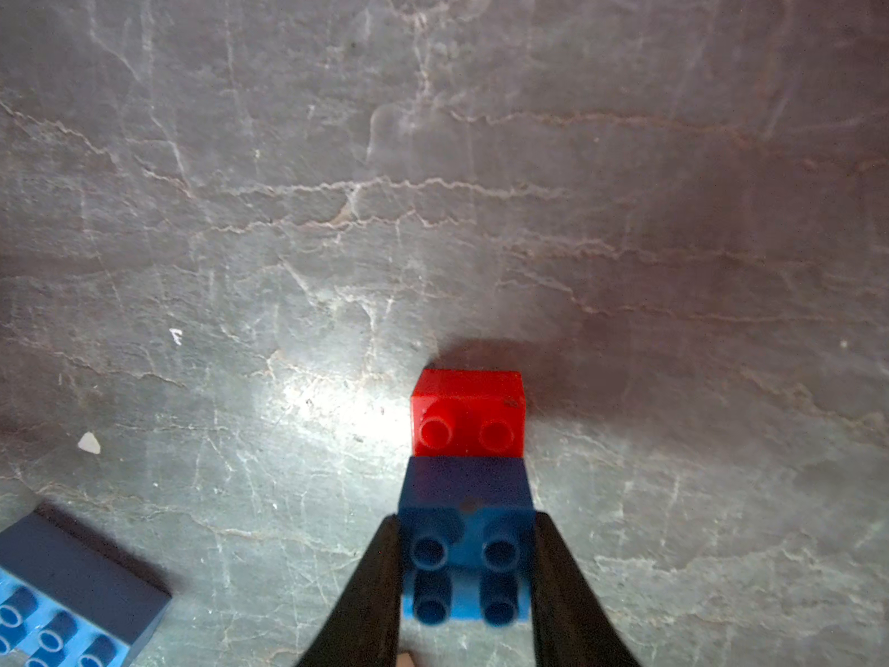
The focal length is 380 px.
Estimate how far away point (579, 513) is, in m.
0.129
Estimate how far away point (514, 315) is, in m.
0.114
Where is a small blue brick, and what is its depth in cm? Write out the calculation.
Pixel: (465, 508)
Edge pixels: (401, 540), (533, 542)
Span in pixels = √((533 − 401)² + (542 − 540)²) = 132 px
True span ≈ 3.1 cm
Distance = focal length × true span ÷ span in pixels = 380 × 3.1 ÷ 132 = 8.9 cm
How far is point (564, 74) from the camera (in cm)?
9.8
